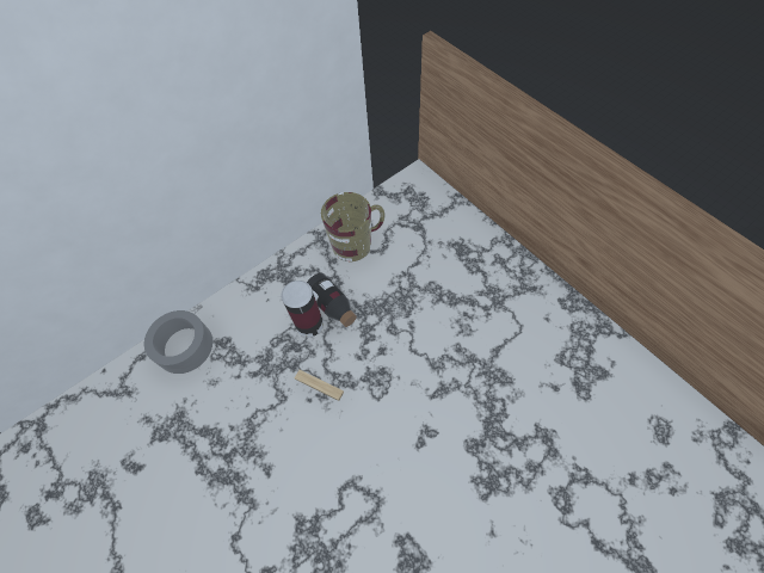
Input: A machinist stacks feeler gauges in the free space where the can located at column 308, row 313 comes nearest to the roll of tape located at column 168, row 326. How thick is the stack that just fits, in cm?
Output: 16
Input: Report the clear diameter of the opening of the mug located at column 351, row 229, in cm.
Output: 9
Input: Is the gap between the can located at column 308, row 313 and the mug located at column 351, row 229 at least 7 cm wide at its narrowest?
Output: Yes.
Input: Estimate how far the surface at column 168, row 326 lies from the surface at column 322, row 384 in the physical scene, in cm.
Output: 32
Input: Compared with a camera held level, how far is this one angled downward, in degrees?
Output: 61
